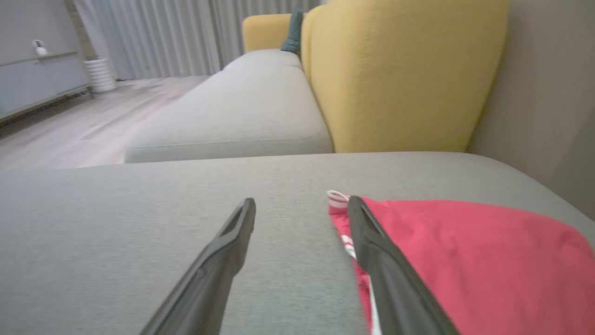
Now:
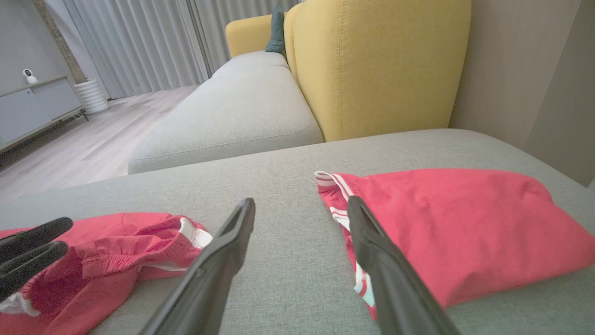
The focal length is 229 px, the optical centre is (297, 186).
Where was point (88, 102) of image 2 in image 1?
[96, 80]
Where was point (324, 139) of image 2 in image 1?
[334, 149]
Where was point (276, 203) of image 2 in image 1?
[280, 219]
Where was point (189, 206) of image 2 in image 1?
[183, 211]
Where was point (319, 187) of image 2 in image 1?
[330, 207]
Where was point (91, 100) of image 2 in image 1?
[99, 78]
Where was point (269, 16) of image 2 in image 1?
[288, 15]
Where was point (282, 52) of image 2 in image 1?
[298, 52]
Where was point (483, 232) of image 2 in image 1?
[520, 290]
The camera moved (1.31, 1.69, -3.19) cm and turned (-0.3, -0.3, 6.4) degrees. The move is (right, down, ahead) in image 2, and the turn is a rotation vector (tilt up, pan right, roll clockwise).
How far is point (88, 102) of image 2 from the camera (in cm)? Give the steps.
In image 1: (96, 80)
Lens distortion: too large to triangulate
Depth ≈ 266.7 cm
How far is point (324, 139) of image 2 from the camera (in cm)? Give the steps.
In image 1: (334, 149)
Lens distortion: small
With the camera's turn undone = (334, 149) rotated by (0.3, 0.3, -6.4) degrees = (331, 144)
Parallax in x = 331 - 324 = 7 px, too small to triangulate
Depth ≈ 68.4 cm
